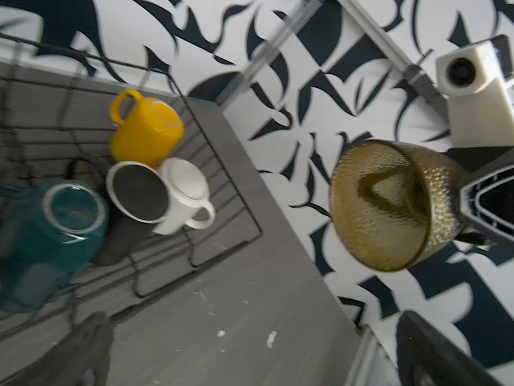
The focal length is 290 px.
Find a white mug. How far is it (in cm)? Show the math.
Position in the image: (185, 181)
Edges: (184, 224), (189, 162)
Apparent size = sqrt((189 - 184)^2 + (224 - 162)^2) = 62 px
Physical size ≈ 8.9 cm
Depth = focal length * physical size / apparent size = 290 * 8.9 / 62 = 41.6 cm
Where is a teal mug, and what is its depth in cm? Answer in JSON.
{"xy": [51, 231], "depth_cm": 22.5}
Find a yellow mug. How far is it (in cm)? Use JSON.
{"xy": [150, 132], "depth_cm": 44.0}
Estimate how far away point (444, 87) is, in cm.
23.5
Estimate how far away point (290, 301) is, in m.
0.620
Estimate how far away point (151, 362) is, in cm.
35.8
